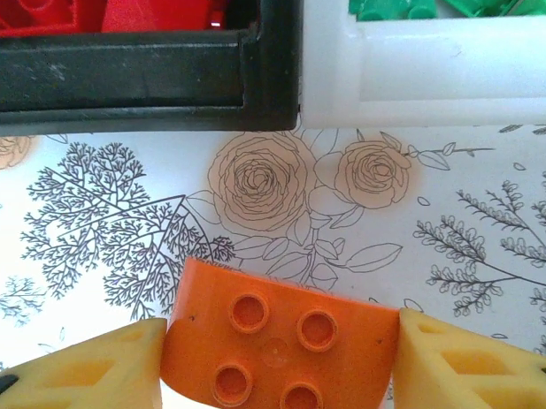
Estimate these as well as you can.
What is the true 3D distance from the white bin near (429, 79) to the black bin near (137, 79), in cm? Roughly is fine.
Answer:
about 8 cm
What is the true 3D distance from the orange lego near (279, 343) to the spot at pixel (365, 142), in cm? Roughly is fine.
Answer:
about 8 cm
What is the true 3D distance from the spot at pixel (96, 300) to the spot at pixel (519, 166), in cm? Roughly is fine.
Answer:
about 16 cm
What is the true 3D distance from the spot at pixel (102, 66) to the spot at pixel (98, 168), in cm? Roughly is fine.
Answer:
about 5 cm
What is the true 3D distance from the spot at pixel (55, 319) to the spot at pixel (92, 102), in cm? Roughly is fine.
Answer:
about 8 cm
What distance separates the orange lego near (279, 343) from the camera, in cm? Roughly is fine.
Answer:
about 8 cm
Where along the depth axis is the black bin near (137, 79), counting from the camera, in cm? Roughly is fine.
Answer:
about 10 cm
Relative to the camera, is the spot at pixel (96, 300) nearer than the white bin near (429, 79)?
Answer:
no
